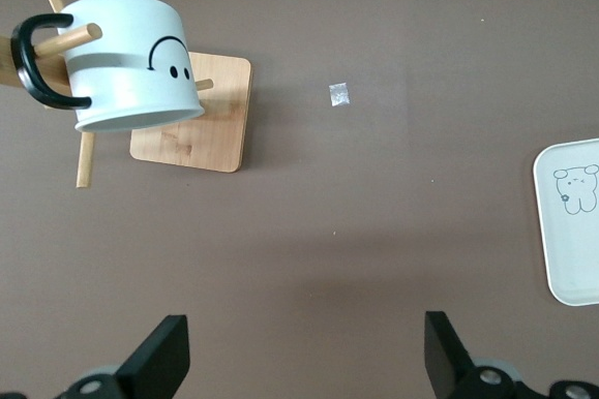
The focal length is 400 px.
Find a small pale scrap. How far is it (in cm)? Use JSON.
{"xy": [338, 89], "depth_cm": 55.1}
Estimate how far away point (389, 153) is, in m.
0.55
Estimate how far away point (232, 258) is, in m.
0.57
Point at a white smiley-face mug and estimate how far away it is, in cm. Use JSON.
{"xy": [131, 81], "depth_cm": 28.7}
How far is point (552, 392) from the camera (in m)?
0.10
